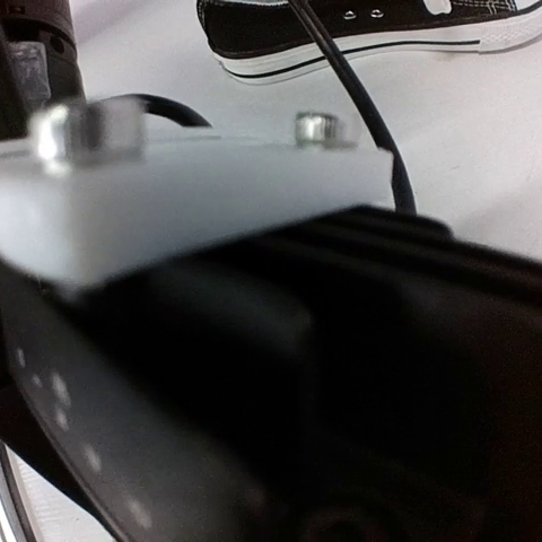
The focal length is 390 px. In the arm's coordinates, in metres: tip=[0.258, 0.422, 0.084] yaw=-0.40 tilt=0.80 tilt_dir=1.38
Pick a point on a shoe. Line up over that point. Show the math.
Shoe: at (259, 42)
Spot straight below the gripper: (305, 435)
Offset right in the image ≈ -0.015 m
Offset up in the image ≈ 0.214 m
Image right, in the arm's axes = (cos(yaw), sin(yaw)) = (cos(-0.40), sin(-0.40)) = (0.921, -0.389)
Image up, in the arm's axes = (-sin(yaw), cos(yaw)) = (0.389, 0.921)
Move = offset right × image right + offset up × image up = -0.015 × (0.921, -0.389) + 0.214 × (0.389, 0.921) = (0.069, 0.203) m
Target = tip + move = (0.258, 0.422) + (0.069, 0.203) = (0.327, 0.625) m
Distance to move = √(0.069² + 0.203²) = 0.214 m
Lined up to begin with (within 0.02 m)? 0.214 ≥ 0.02, so no
